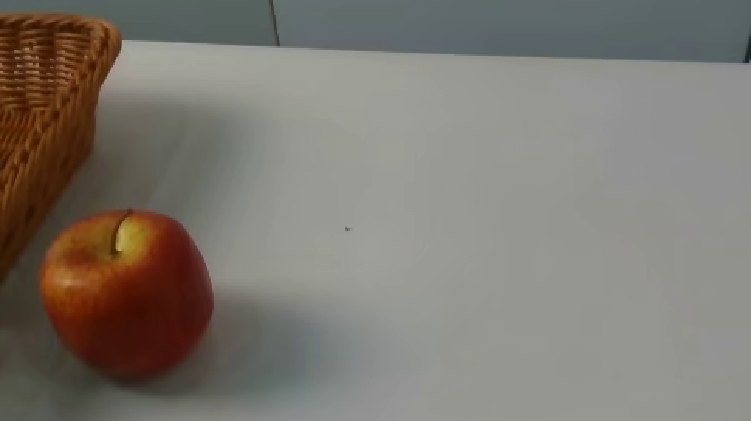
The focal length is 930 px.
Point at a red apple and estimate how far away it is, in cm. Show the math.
Position in the image: (127, 291)
Edges: (90, 217), (167, 371)
Size in the image = √((167 - 90)² + (371 - 217)²) = 172 px
Real size ≈ 8.4 cm
Distance from the camera = focal length · real size / size in the image = 930 · 8.4 / 172 = 45.4 cm
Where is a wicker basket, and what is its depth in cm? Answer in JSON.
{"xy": [17, 113], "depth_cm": 61.5}
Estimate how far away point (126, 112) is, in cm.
63.8
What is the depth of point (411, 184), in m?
0.574
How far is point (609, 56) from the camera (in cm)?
73.9
